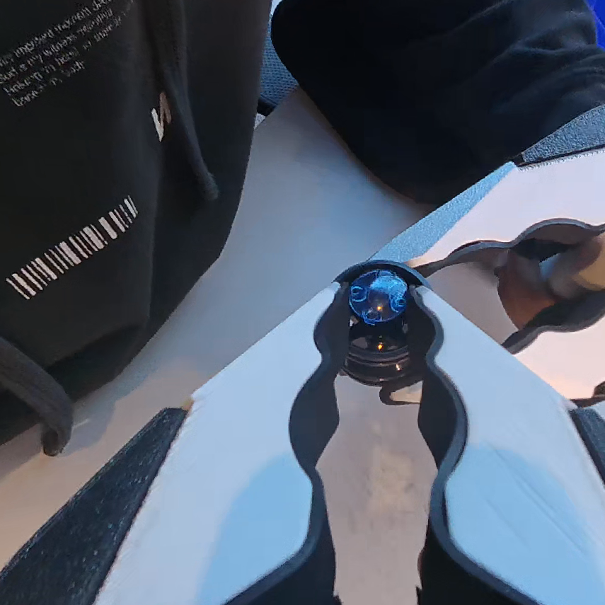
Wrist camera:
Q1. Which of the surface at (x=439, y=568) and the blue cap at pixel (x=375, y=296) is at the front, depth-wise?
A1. the surface at (x=439, y=568)

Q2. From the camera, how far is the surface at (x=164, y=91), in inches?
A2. 9.2 in

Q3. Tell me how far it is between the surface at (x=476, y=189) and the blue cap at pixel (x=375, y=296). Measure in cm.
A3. 5.2 cm

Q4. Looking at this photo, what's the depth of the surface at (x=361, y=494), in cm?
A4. 26.0 cm

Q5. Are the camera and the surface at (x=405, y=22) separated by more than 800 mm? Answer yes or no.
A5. no

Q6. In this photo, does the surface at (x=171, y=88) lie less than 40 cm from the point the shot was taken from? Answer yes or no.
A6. yes

